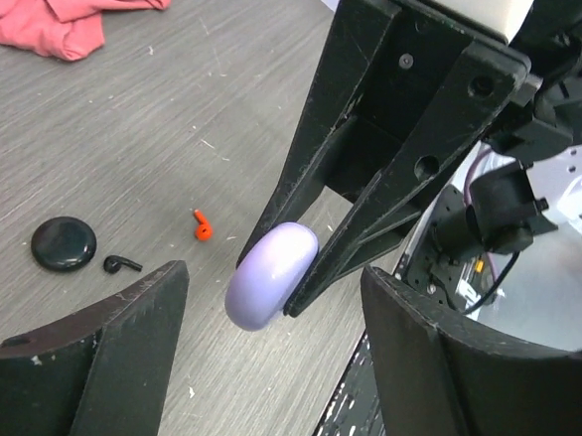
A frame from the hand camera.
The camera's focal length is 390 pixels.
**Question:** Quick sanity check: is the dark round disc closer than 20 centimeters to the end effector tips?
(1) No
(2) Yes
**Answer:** 1

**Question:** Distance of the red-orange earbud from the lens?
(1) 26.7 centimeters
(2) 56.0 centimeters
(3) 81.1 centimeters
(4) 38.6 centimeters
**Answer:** 4

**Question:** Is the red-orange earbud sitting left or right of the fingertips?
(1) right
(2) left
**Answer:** 2

